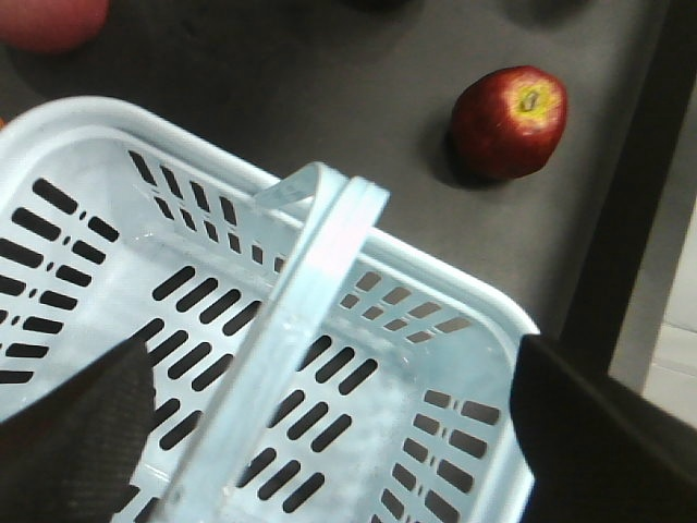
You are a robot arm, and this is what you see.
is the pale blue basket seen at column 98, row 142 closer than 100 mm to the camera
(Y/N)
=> N
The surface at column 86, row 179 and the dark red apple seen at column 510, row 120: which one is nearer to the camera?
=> the surface at column 86, row 179
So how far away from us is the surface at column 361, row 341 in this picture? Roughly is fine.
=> approximately 38 cm
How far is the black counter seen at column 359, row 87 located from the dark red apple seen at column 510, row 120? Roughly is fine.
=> approximately 13 cm
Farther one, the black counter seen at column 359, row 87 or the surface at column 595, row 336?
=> the black counter seen at column 359, row 87
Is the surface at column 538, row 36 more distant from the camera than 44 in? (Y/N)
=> N
